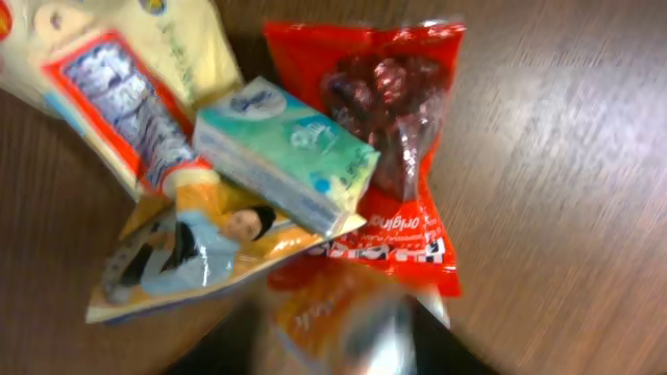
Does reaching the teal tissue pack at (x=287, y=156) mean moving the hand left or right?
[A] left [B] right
[A]
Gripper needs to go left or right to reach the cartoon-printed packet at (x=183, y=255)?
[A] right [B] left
[B]
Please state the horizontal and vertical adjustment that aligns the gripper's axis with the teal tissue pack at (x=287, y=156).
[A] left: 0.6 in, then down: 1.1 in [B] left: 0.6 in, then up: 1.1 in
[B]
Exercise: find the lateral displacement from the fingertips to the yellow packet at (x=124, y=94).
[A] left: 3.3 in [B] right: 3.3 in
[A]
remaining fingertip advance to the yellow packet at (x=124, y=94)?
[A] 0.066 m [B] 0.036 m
[A]
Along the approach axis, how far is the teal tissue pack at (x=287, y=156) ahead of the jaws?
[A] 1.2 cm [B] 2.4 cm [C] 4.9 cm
[C]
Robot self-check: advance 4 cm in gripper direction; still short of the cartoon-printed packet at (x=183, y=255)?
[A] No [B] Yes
[A]
